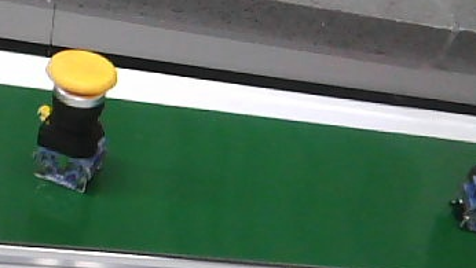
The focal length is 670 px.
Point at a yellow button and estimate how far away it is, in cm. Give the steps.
Pixel: (84, 73)
Opposite edges: (50, 62), (114, 83)
Size in the image = √((114 − 50)² + (83 − 62)²) = 67 px
Actual size ≈ 3.5 cm
Depth = focal length × actual size ÷ size in the image = 670 × 3.5 ÷ 67 = 35.0 cm
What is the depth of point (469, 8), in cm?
69.1
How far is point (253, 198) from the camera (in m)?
0.421
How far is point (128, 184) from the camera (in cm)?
40.7
